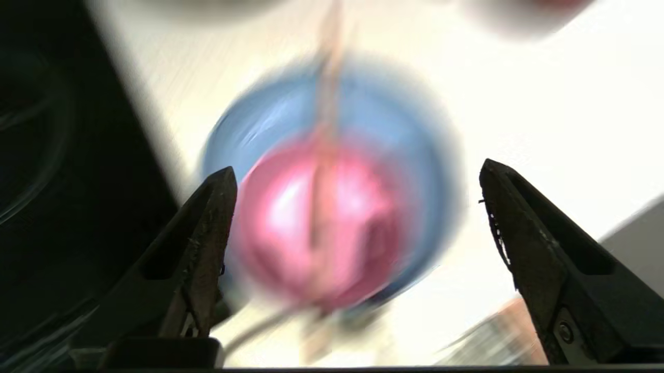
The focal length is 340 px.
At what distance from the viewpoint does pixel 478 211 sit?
0.25 m

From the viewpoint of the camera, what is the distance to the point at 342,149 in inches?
10.50

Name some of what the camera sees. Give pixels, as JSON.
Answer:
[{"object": "pink bowl", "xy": [321, 223]}, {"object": "blue plate", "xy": [394, 120]}]

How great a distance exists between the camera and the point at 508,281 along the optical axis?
9.52 inches

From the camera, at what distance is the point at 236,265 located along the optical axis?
0.25 metres

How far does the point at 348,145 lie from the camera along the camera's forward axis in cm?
26.7
